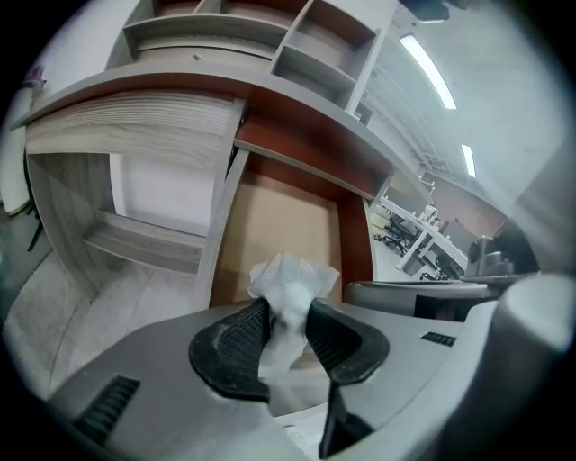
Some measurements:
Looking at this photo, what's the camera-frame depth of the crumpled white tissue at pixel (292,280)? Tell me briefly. 8.9 centimeters.
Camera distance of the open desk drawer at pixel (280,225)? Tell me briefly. It's roughly 18.6 centimeters from the lens.
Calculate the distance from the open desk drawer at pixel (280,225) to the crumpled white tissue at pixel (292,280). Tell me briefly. Looks like 10.6 centimeters.
